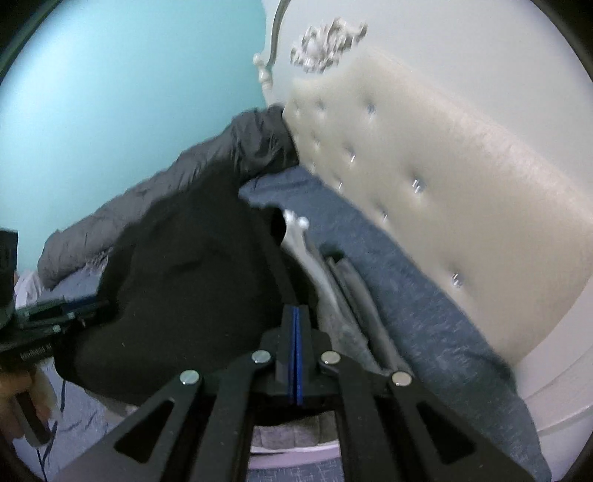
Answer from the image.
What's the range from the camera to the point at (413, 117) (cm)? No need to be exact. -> 21cm.
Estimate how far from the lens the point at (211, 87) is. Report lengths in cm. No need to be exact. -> 83cm.
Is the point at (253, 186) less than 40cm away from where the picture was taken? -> No.
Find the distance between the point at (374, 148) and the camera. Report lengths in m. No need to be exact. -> 0.32m.
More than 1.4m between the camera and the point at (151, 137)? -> No.
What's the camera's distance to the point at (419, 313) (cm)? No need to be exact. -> 27cm.
